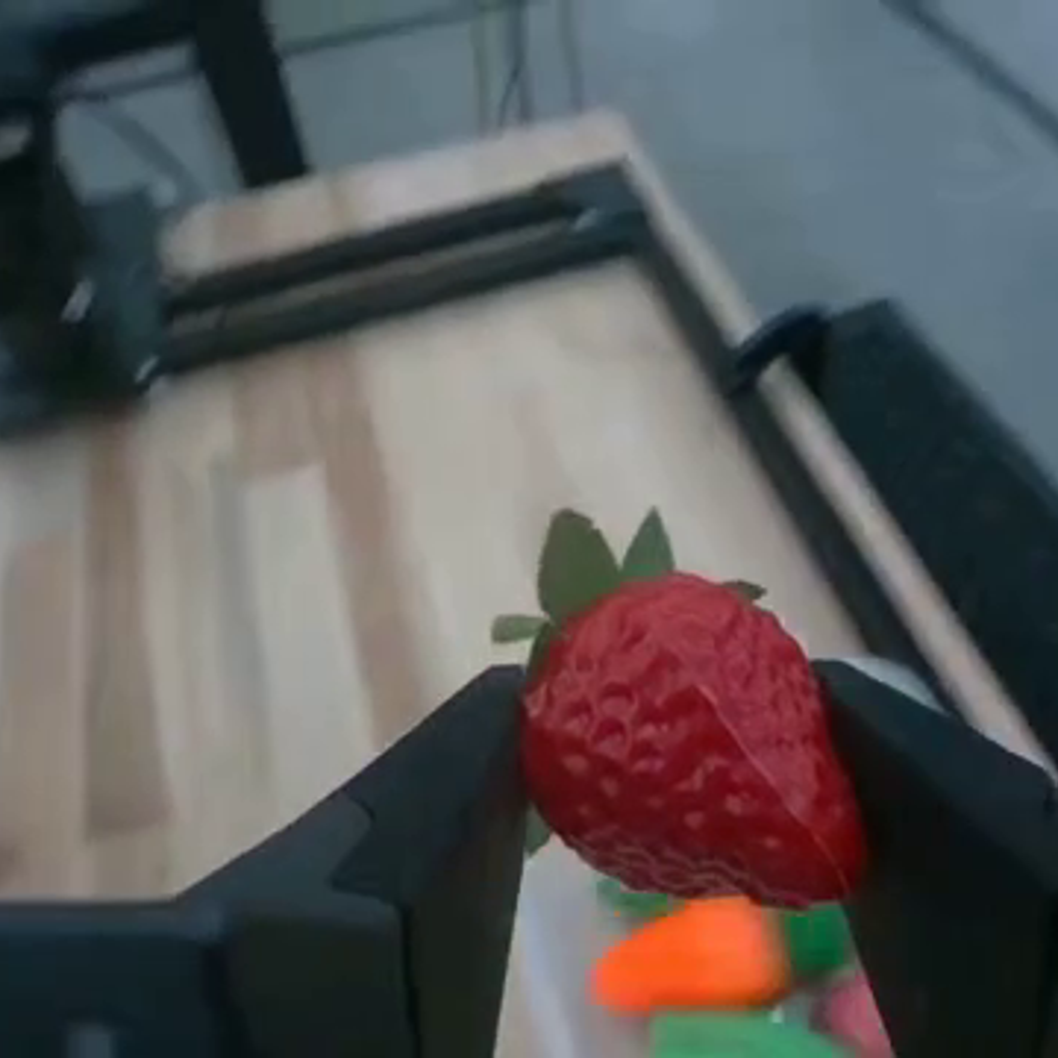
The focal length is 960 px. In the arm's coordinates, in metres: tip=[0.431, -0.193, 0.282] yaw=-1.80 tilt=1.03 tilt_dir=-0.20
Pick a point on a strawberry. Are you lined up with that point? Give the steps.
Strawberry: at (680, 765)
Going straight down, the gripper lands at: (670, 698)
Error right in the image ≈ 0.000 m
Error up in the image ≈ -0.016 m
Image right, in the arm's axes = (cos(yaw), sin(yaw)) = (cos(-1.80), sin(-1.80)) = (-0.227, -0.974)
Image up, in the arm's axes = (-sin(yaw), cos(yaw)) = (0.974, -0.227)
Move = error right × image right + error up × image up = 0.000 × (-0.227, -0.974) + (-0.016) × (0.974, -0.227) = (-0.016, 0.004) m
Goal = tip + move = (0.431, -0.193) + (-0.016, 0.004) = (0.415, -0.189) m
Length of the move = √((-0.016)² + 0.004²) = 0.016 m
Lined up (within 0.02 m)? 0.016 < 0.02, so yes
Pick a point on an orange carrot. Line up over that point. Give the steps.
Orange carrot: at (700, 959)
Going straight down, the gripper lands at: (670, 698)
Error right in the image ≈ 0.023 m
Error up in the image ≈ 0.038 m (measured in the arm's xy plane; from this camera angle, the point appears below the landing spot)
Image right, in the arm's axes = (cos(yaw), sin(yaw)) = (cos(-1.80), sin(-1.80)) = (-0.227, -0.974)
Image up, in the arm's axes = (-sin(yaw), cos(yaw)) = (0.974, -0.227)
Move = error right × image right + error up × image up = 0.023 × (-0.227, -0.974) + 0.038 × (0.974, -0.227) = (0.032, -0.031) m
Goal = tip + move = (0.431, -0.193) + (0.032, -0.031) = (0.463, -0.224) m
Length of the move = √(0.032² + (-0.031)²) = 0.045 m
Lined up already (within 0.02 m)? 0.045 ≥ 0.02, so no
